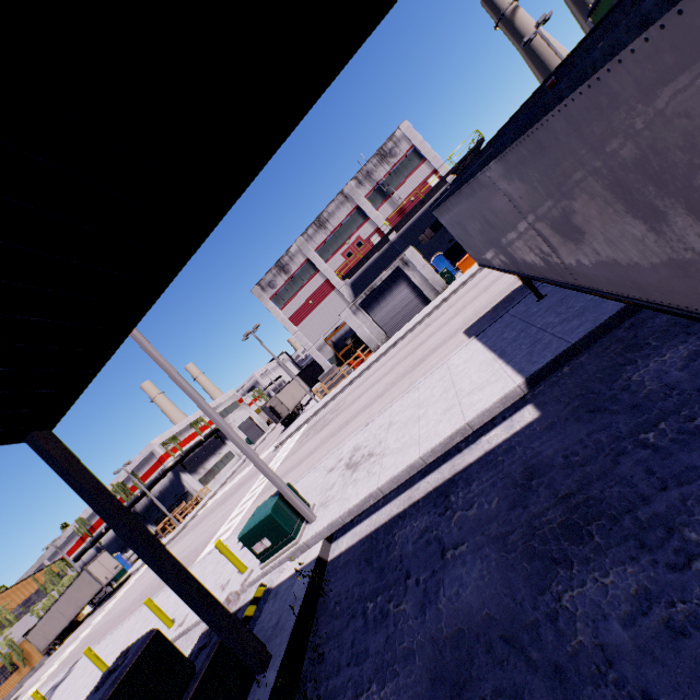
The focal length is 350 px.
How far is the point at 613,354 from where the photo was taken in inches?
246

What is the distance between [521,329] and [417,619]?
693 centimetres

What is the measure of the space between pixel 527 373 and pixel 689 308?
11.2 ft

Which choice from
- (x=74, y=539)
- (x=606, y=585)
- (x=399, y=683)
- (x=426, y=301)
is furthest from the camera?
(x=74, y=539)

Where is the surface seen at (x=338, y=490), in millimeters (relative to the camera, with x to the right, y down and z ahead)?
(-318, 3896, 9703)

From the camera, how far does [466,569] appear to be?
5074mm

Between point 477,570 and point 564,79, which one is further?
point 477,570

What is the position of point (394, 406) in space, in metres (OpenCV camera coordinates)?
(1.57, 2.00, 12.42)

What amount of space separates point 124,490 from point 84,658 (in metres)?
39.4

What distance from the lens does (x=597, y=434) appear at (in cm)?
517

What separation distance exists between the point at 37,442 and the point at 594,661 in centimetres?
791

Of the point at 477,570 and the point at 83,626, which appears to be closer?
the point at 477,570

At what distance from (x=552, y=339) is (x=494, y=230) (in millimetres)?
2601

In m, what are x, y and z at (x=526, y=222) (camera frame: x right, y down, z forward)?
(2.81, -2.03, 5.57)

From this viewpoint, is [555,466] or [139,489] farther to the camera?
[139,489]

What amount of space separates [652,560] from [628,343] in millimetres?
3953

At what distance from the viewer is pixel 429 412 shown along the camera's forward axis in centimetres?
926

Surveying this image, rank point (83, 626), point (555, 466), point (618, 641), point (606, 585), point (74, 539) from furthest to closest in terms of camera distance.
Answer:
point (74, 539), point (83, 626), point (555, 466), point (606, 585), point (618, 641)

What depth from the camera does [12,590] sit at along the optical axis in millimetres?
42281

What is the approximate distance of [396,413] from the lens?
11.5m

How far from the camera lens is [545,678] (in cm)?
341

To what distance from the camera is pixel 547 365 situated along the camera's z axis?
21.9ft

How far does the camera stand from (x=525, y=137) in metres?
3.71
